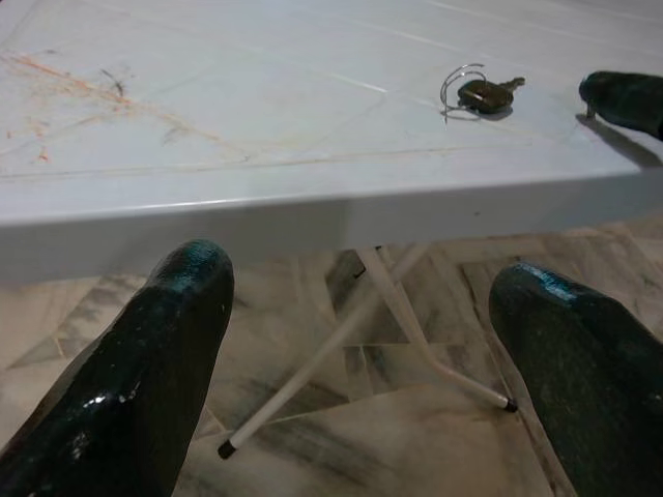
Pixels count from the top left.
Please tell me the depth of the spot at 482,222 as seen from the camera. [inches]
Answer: The spot at 482,222 sits about 9.4 inches away.
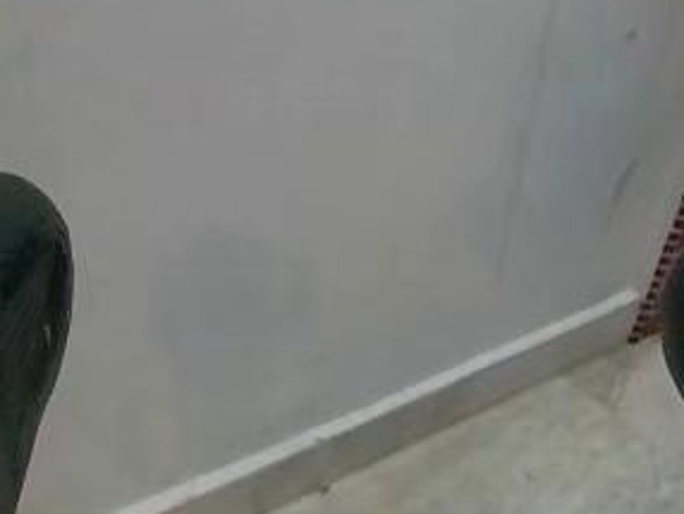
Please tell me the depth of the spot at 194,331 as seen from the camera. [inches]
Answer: The spot at 194,331 sits about 33.8 inches away.
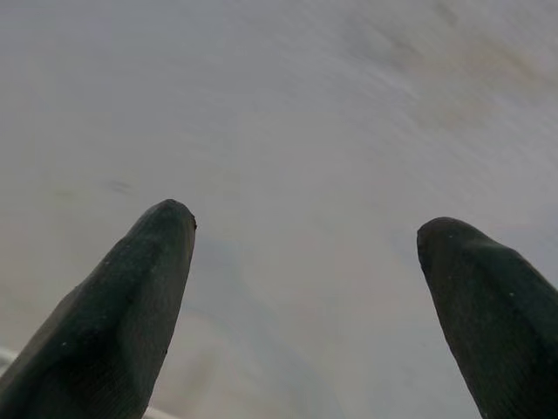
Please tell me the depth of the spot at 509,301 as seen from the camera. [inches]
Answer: The spot at 509,301 sits about 2.5 inches away.
